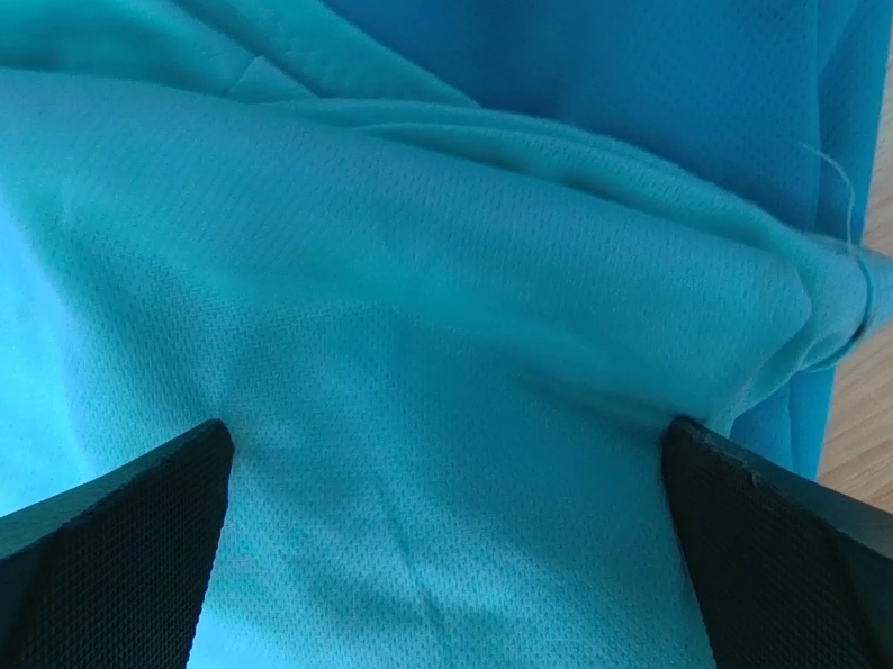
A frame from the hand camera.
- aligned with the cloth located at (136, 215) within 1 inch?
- Nope.
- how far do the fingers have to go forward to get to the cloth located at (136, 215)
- 0.022 metres or so.
